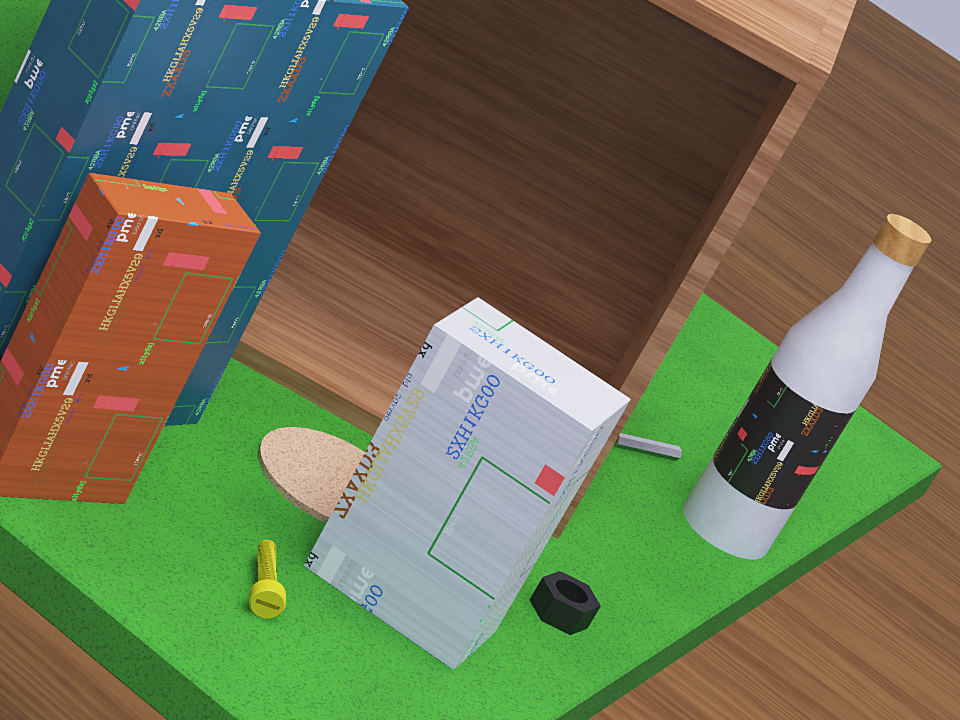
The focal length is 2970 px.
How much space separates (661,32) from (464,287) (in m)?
0.217

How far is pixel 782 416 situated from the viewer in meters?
1.798

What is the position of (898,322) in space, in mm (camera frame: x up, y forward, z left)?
(60, 4784, -674)

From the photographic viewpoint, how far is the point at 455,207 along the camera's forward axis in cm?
191.2

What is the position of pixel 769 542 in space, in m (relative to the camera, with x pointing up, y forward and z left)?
(-0.113, 1.846, -0.180)

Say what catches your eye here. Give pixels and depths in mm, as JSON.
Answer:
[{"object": "box", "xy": [465, 481], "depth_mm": 1539}]

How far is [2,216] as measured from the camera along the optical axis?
1483mm

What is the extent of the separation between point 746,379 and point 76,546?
69.8 cm

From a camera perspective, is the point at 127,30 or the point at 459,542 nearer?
the point at 127,30

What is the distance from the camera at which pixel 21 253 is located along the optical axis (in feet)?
4.838

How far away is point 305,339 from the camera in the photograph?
5.857 ft

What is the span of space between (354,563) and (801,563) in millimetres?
418

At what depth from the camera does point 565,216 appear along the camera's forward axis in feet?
6.228

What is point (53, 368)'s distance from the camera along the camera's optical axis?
1472 millimetres

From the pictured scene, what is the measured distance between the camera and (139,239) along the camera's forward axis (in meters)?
1.448

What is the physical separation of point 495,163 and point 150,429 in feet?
1.429

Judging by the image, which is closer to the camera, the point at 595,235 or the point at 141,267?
the point at 141,267

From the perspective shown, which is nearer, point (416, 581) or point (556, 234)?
point (416, 581)
